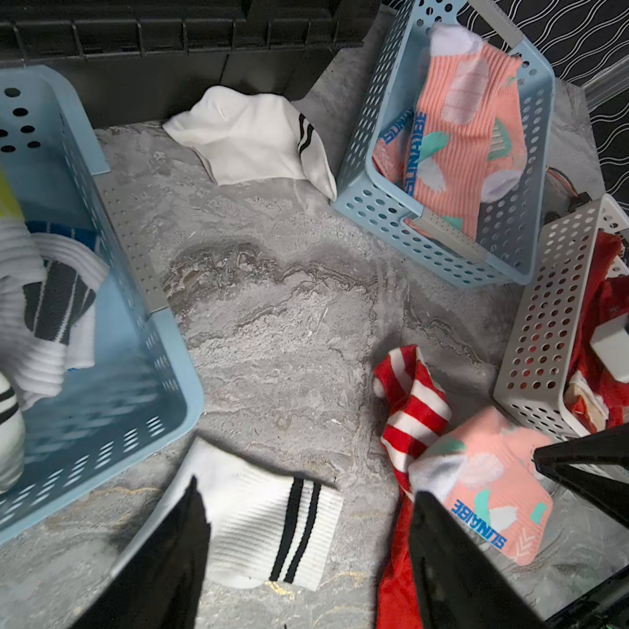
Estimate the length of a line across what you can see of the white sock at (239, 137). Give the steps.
Actual size ≈ 13.5 cm
Edge pixels: (164, 128), (324, 149)
Size in pixels = √((324 - 164)² + (149 - 128)²) = 161 px
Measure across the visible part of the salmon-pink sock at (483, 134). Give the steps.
Actual size ≈ 12.7 cm
Edge pixels: (414, 121), (524, 143)
Size in pixels = √((524 - 414)² + (143 - 121)²) = 112 px
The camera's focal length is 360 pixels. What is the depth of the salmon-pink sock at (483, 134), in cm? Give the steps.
Depth = focal length × actual size / size in pixels = 360 × 12.7 / 112 = 40.8 cm
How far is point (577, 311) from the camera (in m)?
0.390
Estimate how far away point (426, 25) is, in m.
0.445
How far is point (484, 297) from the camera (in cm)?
45.2
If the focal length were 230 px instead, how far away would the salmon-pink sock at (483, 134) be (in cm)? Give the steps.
Depth = focal length × actual size / size in pixels = 230 × 12.7 / 112 = 26.1 cm
